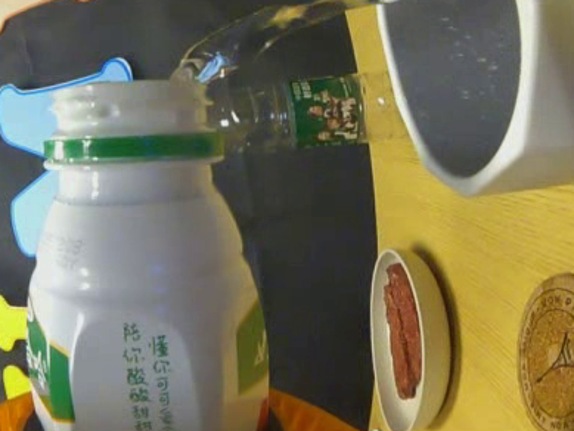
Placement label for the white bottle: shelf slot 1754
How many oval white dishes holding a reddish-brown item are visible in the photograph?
One dish
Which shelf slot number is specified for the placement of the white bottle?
Slot 1754
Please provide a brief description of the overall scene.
A large white bottle with an open top stands in the foreground, with a clear bottle lying behind it. To the right, a white container with a dark grey interior, an oval dish holding a reddish-brown item and a round, cork-like disc are on or above a yellowish wood surface. A dark area with light blue and yellow shapes occupies the left side of the background.
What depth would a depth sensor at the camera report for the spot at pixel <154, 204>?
90 millimeters.
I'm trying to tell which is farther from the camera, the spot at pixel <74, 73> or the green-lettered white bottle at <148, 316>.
The spot at pixel <74, 73>.
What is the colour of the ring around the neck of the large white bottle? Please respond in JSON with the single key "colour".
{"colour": "green"}
